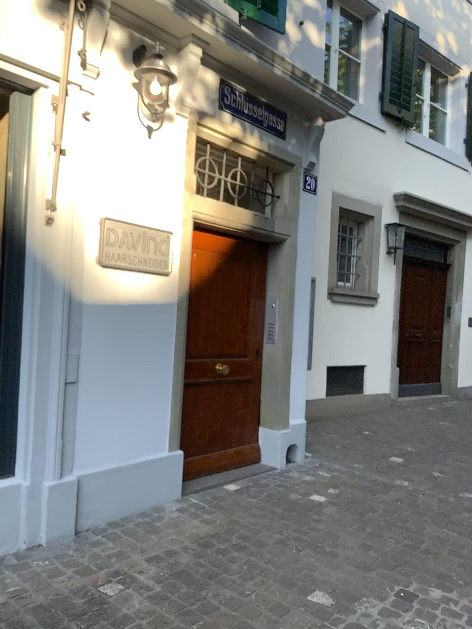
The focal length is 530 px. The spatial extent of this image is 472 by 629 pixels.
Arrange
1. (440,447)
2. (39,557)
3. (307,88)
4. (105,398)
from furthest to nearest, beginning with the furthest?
(440,447) → (307,88) → (105,398) → (39,557)

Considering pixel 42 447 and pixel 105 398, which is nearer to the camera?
pixel 42 447

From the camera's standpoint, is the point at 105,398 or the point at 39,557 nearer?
the point at 39,557

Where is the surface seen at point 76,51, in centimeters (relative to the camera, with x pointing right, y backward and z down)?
(-86, -285, -139)

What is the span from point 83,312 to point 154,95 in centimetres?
143

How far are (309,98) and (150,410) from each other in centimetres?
271

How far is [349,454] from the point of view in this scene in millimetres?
4402

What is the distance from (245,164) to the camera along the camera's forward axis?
4.27 meters

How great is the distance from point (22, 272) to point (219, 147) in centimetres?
189

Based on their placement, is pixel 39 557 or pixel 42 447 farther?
pixel 42 447

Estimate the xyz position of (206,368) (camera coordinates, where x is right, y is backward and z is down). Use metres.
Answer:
(-0.22, -4.01, 0.46)

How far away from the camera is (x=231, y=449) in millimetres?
4199

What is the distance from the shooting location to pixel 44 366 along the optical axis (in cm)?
277

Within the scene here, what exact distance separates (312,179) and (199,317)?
5.39 feet

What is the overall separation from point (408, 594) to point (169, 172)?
270cm

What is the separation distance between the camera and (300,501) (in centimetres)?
335

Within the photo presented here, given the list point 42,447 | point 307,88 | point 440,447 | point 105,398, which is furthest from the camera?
point 440,447

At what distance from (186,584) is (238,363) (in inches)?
82.6

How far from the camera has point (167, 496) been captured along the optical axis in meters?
3.38

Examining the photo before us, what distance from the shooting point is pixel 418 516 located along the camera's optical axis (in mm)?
3209

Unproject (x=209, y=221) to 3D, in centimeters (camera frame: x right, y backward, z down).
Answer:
(-19, -388, -64)

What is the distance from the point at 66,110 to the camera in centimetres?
282

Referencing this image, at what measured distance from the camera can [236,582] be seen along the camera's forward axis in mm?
2363
